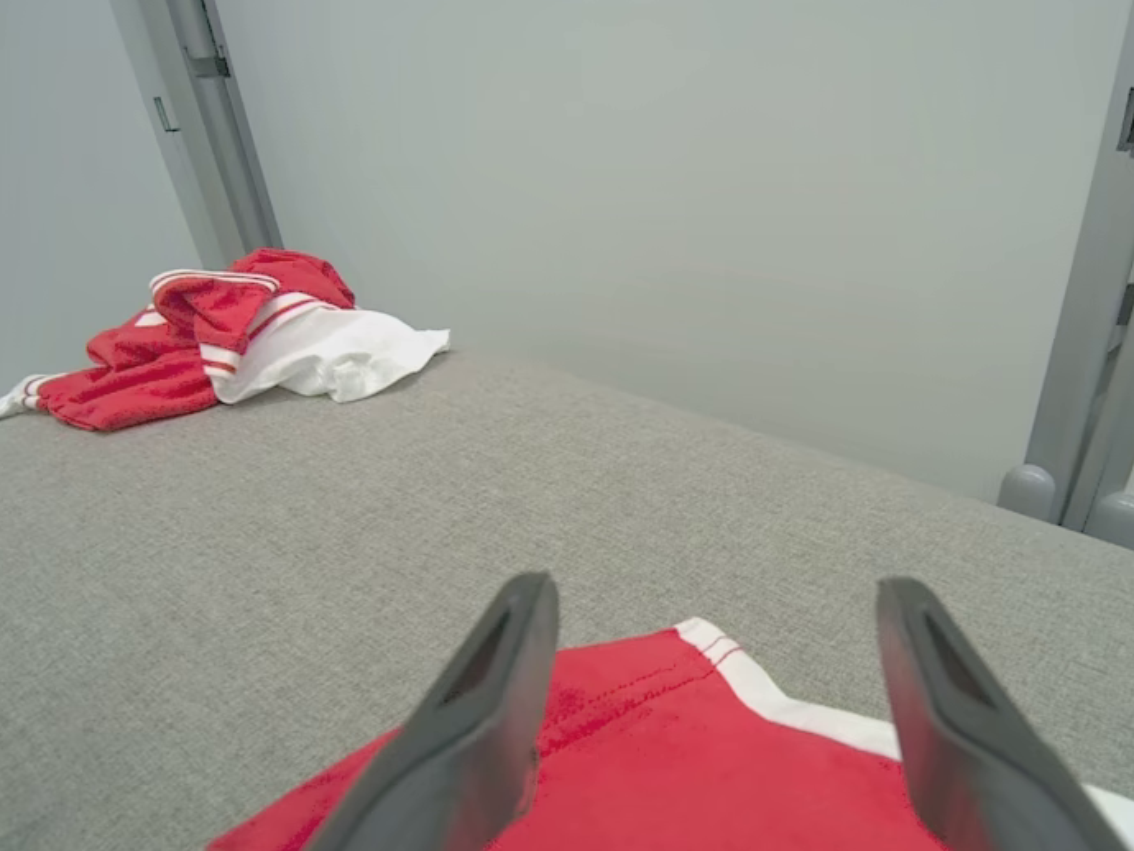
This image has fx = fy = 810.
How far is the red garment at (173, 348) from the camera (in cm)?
49.0
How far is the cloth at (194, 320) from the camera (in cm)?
43.8
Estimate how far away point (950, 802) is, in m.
0.081
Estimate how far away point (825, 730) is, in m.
0.235
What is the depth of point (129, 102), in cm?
85.0
